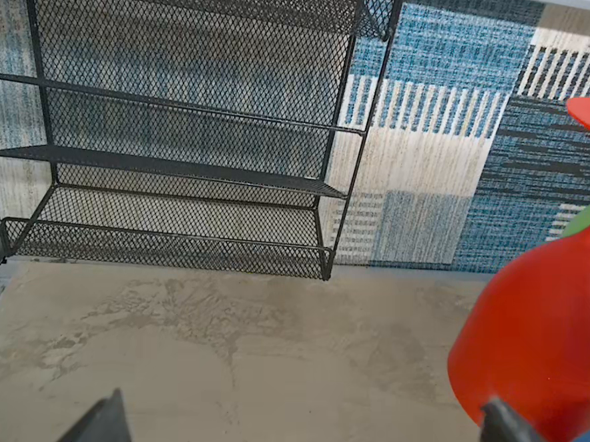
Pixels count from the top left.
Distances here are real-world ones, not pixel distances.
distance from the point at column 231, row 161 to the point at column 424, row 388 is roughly 325mm
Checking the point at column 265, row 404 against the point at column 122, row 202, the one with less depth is the point at column 265, row 404.
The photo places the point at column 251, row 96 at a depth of 517mm.
